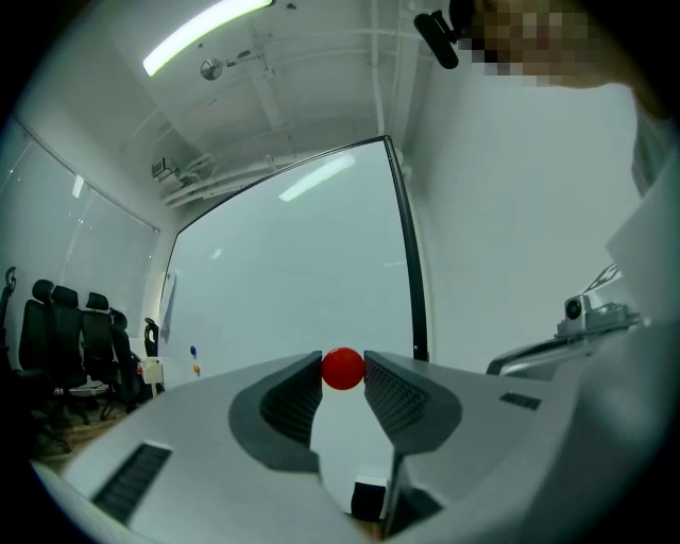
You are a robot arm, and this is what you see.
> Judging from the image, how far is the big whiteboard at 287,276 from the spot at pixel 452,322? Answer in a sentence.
distance from the big whiteboard at 287,276 to the spot at pixel 452,322 is roughly 1443 mm
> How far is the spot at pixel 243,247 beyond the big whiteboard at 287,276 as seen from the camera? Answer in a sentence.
From the camera, the spot at pixel 243,247 is more distant than the big whiteboard at 287,276 by 78 mm.
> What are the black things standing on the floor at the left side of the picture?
They are black office chairs.
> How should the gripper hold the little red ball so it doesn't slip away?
Grip it gently and evenly between both fingertips, because a round object can easily roll out.
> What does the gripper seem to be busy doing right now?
Holding a small red object near a whiteboard.
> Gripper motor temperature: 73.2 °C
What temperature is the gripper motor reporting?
The gripper motor is reporting 73.2 °C.
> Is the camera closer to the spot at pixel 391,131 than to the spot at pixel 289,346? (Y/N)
N
